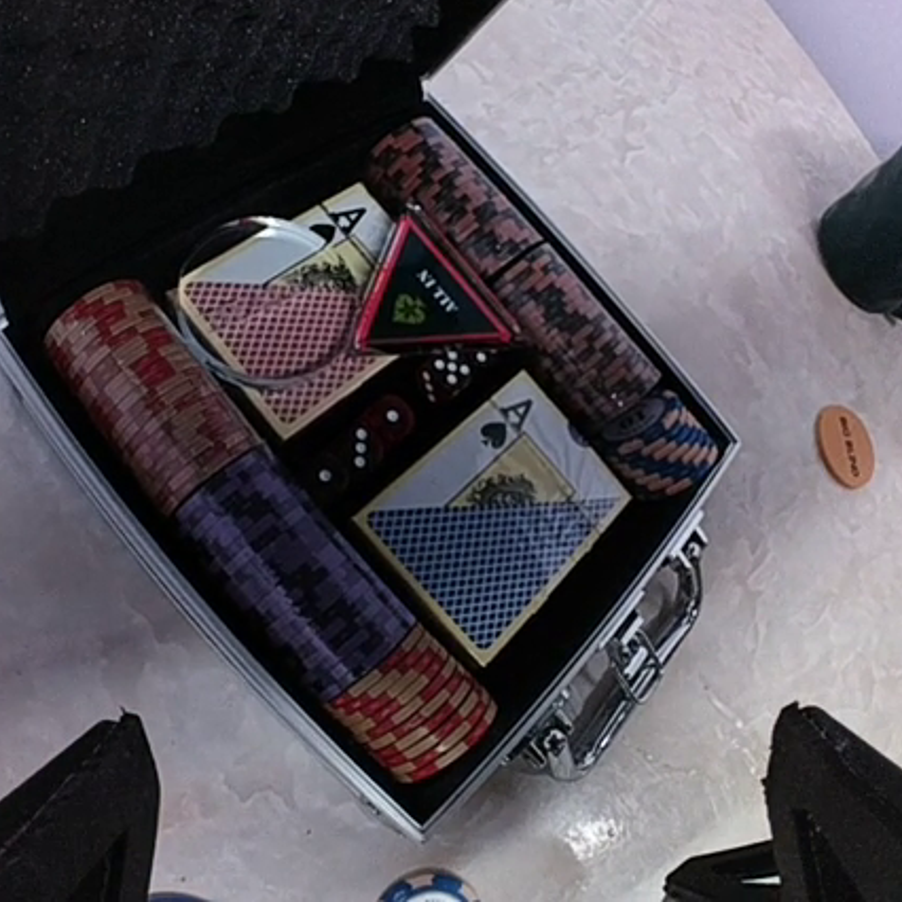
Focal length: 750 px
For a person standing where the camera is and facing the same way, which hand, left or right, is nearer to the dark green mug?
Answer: right
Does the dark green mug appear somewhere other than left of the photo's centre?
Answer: yes
